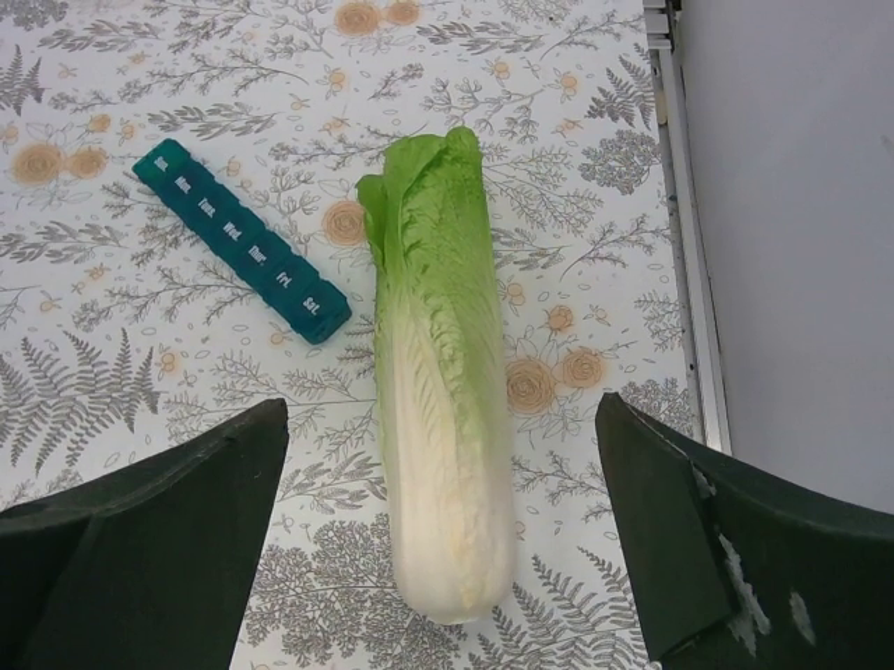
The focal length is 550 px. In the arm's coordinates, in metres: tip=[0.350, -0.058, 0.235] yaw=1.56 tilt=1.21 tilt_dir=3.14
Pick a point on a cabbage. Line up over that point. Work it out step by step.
Cabbage: at (444, 432)
Going straight down, the gripper lands at: (450, 470)
Offset right in the image ≈ -0.003 m
Offset up in the image ≈ 0.020 m
Image right, in the arm's axes = (cos(yaw), sin(yaw)) = (cos(1.56), sin(1.56)) = (0.011, 1.000)
Image up, in the arm's axes = (-sin(yaw), cos(yaw)) = (-1.000, 0.011)
Move = offset right · image right + offset up · image up = -0.003 · (0.011, 1.000) + 0.020 · (-1.000, 0.011) = (-0.020, -0.003) m
Goal = tip + move = (0.350, -0.058) + (-0.020, -0.003) = (0.330, -0.061) m
Distance to move = √((-0.020)² + (-0.003)²) = 0.02022 m
Already lined up (within 0.02 m)? 0.02022 ≥ 0.02, so no
